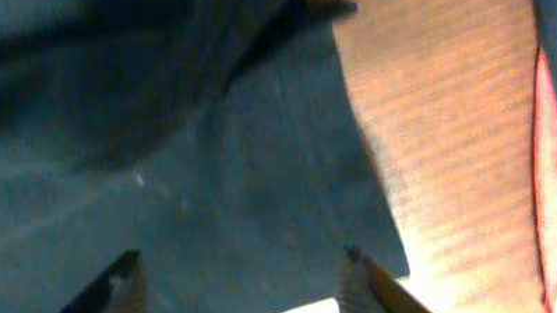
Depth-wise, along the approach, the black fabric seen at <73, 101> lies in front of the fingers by 5.4 cm.
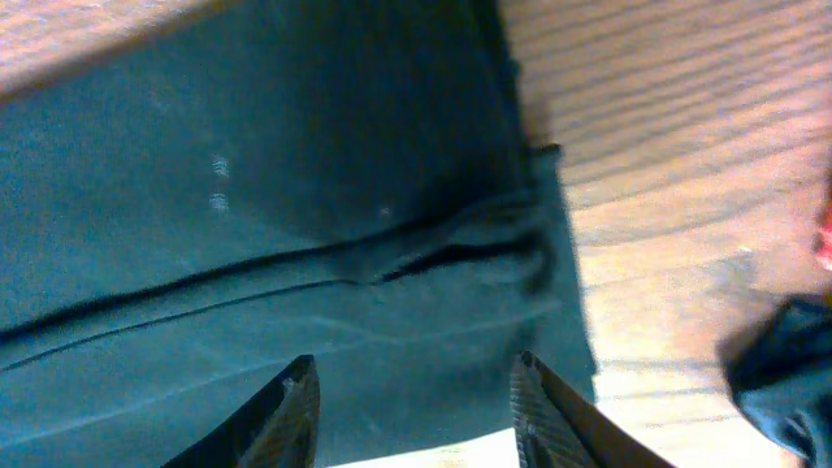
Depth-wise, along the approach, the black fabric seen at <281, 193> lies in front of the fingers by 5.2 cm.
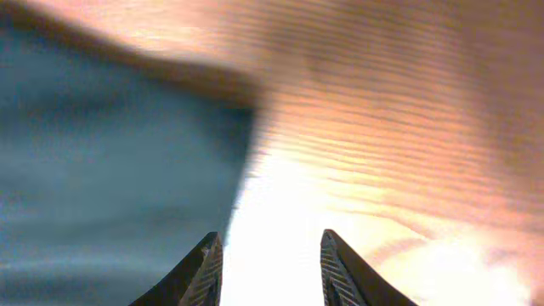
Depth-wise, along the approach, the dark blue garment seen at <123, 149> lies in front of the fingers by 7.2 cm.
